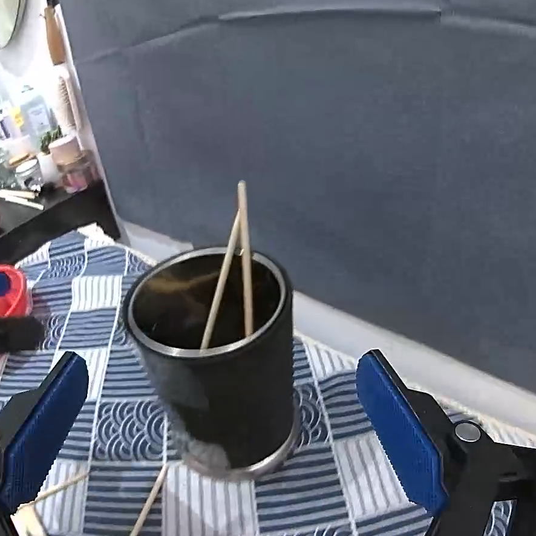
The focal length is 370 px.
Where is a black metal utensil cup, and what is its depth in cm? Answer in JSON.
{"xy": [219, 362], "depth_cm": 19.0}
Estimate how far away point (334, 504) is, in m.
0.235
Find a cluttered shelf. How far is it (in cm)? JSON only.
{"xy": [13, 168], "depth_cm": 78.0}
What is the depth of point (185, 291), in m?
0.269
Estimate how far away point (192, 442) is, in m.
0.253
